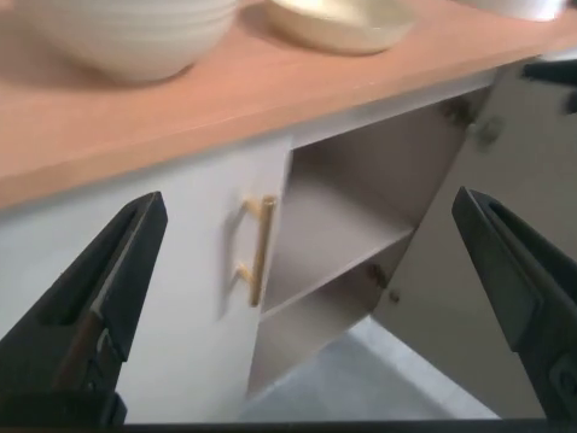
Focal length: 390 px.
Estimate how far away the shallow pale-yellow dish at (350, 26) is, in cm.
32.7
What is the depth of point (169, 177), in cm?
23.0
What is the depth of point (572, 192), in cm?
51.9
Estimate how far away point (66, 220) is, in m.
0.20
